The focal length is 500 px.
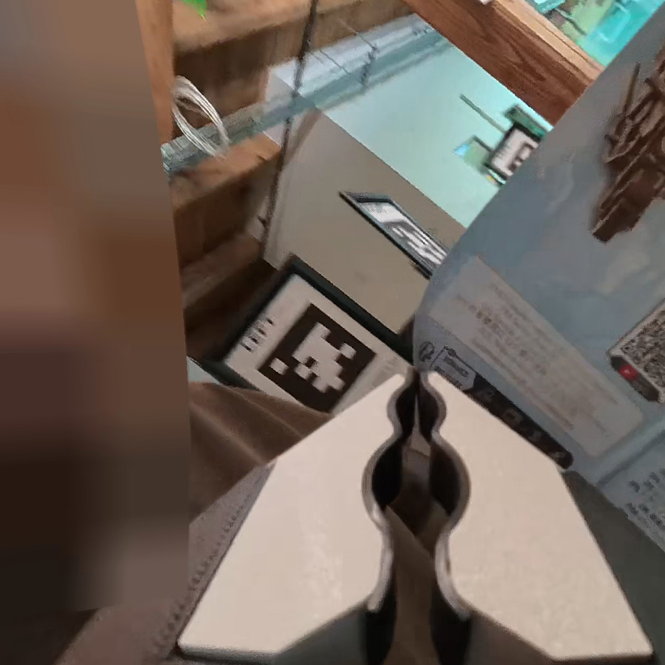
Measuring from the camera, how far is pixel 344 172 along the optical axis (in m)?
4.688

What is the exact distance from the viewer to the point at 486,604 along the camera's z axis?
61mm

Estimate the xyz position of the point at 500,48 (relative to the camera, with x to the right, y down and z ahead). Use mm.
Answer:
(573, -897, 1741)

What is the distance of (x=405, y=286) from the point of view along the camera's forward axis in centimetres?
464.7

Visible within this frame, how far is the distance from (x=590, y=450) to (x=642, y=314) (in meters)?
0.043

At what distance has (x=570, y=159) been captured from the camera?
13.6 centimetres

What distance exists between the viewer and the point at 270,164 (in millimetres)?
5257

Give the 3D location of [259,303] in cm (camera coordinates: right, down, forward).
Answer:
(-10.9, -3.8, 91.8)

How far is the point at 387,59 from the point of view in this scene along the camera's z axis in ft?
16.213

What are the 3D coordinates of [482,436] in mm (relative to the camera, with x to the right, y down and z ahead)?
(32, 22, 98)

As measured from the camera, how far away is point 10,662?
0.231 metres

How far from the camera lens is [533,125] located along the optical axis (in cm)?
178.5

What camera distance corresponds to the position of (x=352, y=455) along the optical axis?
96mm
